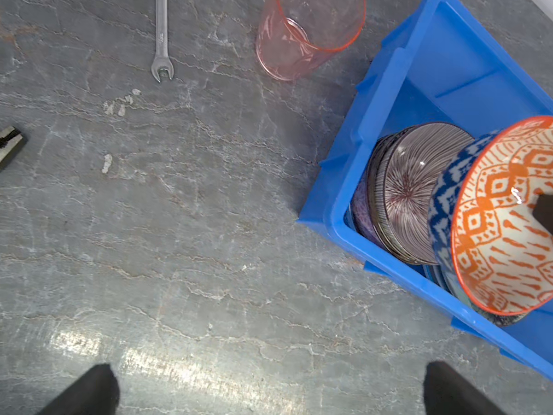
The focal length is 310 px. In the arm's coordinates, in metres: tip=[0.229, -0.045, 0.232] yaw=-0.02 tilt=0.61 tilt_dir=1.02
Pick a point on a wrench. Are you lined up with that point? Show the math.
Wrench: pixel (162, 6)
Going straight down, the gripper lands at: (182, 274)
Gap right in the picture ≈ -0.022 m
Gap up in the picture ≈ 0.244 m
Picture right, in the arm's axes = (cos(yaw), sin(yaw)) = (cos(-0.02), sin(-0.02)) = (1.000, -0.020)
Picture up, in the arm's axes = (-sin(yaw), cos(yaw)) = (0.020, 1.000)
Move = gap right · picture right + gap up · picture up = -0.022 · (1.000, -0.020) + 0.244 · (0.020, 1.000) = (-0.017, 0.244) m
Goal = tip + move = (0.229, -0.045) + (-0.017, 0.244) = (0.212, 0.199) m
Length of the move = √((-0.017)² + 0.244²) = 0.245 m
Lined up (within 0.02 m)? 0.245 ≥ 0.02, so no
